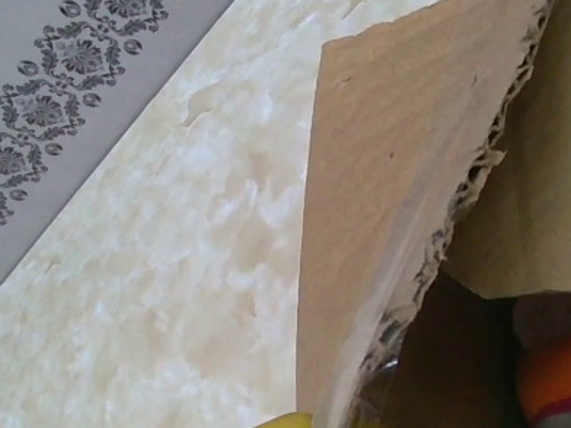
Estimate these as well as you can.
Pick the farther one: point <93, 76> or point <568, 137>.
point <93, 76>
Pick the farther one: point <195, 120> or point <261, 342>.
point <195, 120>
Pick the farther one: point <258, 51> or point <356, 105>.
point <258, 51>
